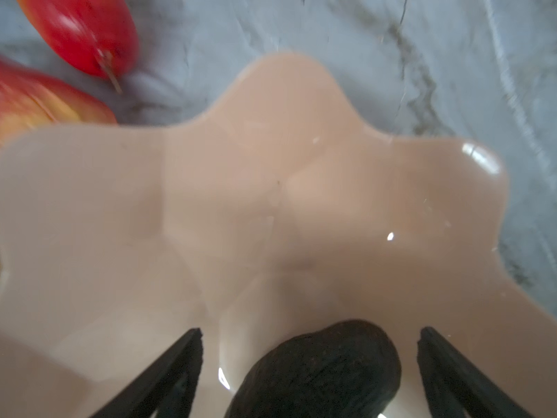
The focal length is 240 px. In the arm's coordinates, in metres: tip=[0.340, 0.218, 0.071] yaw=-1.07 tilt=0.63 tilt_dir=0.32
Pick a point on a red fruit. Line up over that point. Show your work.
Red fruit: pixel (87, 29)
Where the gripper would land: (298, 307)
Error right in the image: about -0.106 m
Error up in the image: about 0.132 m
Image right, in the arm's axes = (cos(yaw), sin(yaw)) = (cos(-1.07), sin(-1.07)) = (0.480, -0.877)
Image up, in the arm's axes = (-sin(yaw), cos(yaw)) = (0.877, 0.480)
Move = error right * image right + error up * image up = -0.106 * (0.480, -0.877) + 0.132 * (0.877, 0.480) = (0.065, 0.156) m
Goal = tip + move = (0.340, 0.218) + (0.065, 0.156) = (0.405, 0.374) m
Length of the move = sqrt(0.065^2 + 0.156^2) = 0.169 m
Already lined up (within 0.02 m)? 0.169 >= 0.02, so no
